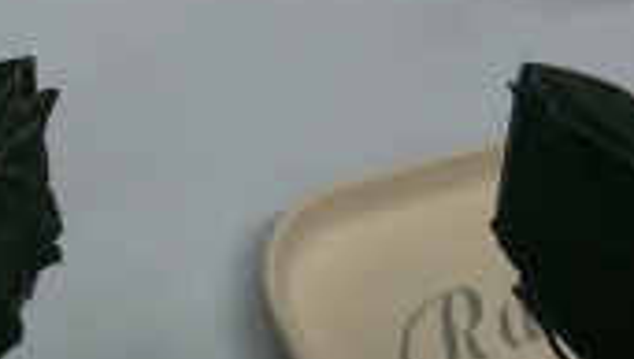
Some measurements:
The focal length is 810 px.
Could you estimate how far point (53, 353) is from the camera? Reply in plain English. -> I'd say 0.201m.
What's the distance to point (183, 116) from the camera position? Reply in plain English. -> It's 0.261m away.
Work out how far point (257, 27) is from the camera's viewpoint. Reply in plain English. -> Close to 0.296m.
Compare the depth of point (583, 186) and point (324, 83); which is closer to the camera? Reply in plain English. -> Point (583, 186) is in front.
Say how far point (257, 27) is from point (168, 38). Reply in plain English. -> Somewhere around 0.034m.
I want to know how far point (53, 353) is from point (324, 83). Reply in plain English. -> That's roughly 0.131m.
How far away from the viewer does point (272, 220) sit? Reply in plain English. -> Point (272, 220) sits about 0.241m away.
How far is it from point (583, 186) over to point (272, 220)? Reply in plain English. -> It comes to 0.156m.
